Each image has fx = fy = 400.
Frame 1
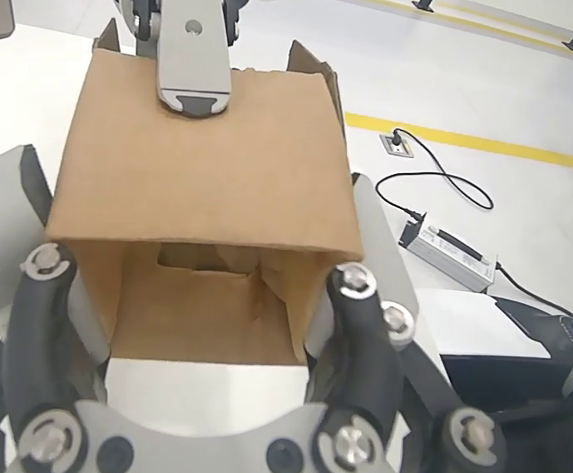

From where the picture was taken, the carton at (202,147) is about 0.10 m away.
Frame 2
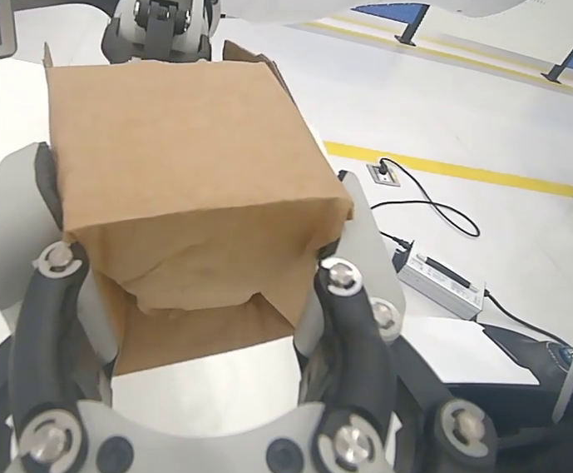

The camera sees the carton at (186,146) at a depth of 0.10 m.
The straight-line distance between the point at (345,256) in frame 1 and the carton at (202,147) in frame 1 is 0.05 m.
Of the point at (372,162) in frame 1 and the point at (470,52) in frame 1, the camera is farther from the point at (470,52) in frame 1.
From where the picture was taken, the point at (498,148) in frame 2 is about 2.34 m away.
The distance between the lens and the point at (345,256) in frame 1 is 0.10 m.
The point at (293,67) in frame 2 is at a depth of 2.32 m.
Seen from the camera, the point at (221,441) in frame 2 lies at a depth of 0.07 m.
